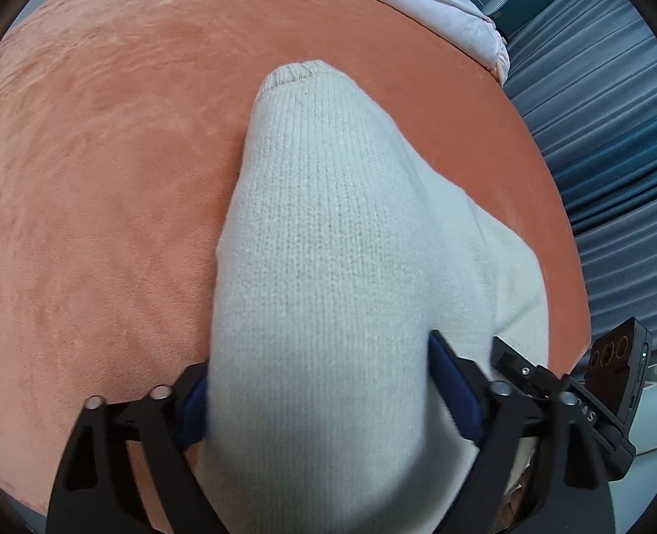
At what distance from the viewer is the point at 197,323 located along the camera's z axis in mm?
133

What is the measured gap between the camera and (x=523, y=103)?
1.129 metres

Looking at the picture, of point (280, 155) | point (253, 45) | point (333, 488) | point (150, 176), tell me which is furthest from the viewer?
point (253, 45)

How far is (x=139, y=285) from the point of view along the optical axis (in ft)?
0.399

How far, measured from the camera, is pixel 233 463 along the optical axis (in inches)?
2.86

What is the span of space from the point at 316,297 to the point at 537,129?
1.818 metres

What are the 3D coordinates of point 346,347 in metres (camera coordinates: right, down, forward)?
(0.006, 0.027, 0.085)

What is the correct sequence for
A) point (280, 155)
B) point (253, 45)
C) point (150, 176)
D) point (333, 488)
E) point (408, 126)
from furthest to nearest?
1. point (408, 126)
2. point (253, 45)
3. point (150, 176)
4. point (280, 155)
5. point (333, 488)

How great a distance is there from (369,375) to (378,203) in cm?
6.8

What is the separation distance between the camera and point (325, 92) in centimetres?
12.7

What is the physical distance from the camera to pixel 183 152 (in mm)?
153

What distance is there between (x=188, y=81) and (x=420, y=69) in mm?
439

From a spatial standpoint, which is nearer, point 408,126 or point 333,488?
point 333,488

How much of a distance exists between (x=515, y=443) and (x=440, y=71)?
0.680 meters

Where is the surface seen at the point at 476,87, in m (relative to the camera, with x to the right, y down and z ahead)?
(0.454, -0.547, 0.583)

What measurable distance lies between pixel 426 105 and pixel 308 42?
19.8 centimetres

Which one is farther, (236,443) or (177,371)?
(177,371)

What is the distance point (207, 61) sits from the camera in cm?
18.2

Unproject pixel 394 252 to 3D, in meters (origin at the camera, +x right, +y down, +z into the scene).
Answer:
(0.026, -0.006, 0.103)

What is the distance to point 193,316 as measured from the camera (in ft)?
0.435

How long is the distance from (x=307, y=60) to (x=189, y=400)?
333 mm

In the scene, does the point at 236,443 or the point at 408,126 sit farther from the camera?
the point at 408,126

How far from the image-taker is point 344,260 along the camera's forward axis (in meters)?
0.095
